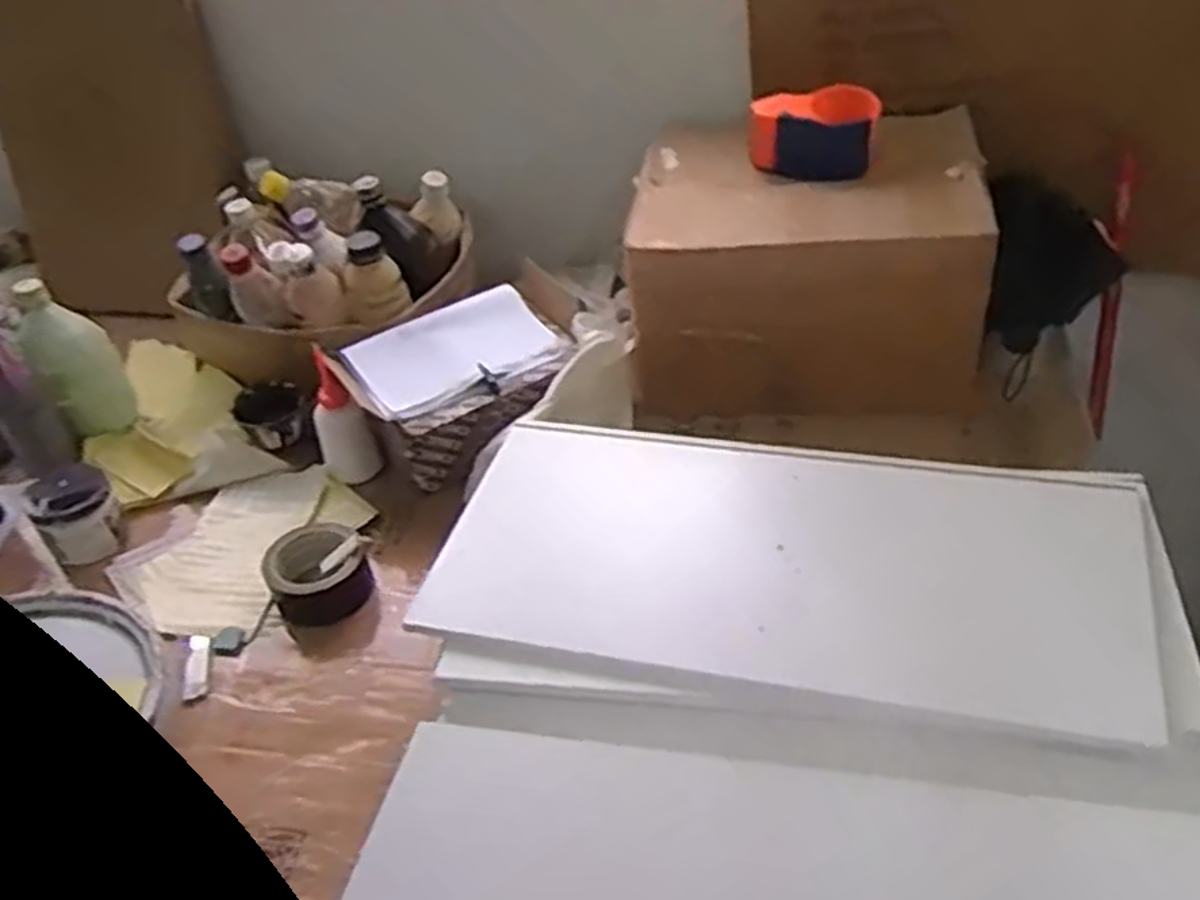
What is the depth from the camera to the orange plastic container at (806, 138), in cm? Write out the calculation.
Opposite edges: (749, 113), (882, 113)
Physical span parallel to the image plane ≈ 14.5 cm
Span in pixels = 882 - 749 = 133 px
Focal length ≈ 990 px
Depth = focal length * physical span / span in pixels = 990 * 14.5 / 133 = 107.9 cm
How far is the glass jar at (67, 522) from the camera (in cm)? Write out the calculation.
Opposite edges: (57, 471), (97, 564)
Physical span parallel to the image plane ≈ 10.8 cm
Span in pixels = sqrt((97 - 57)^2 + (564 - 471)^2) = 101 px
Depth = focal length * physical span / span in pixels = 990 * 10.8 / 101 = 105.9 cm
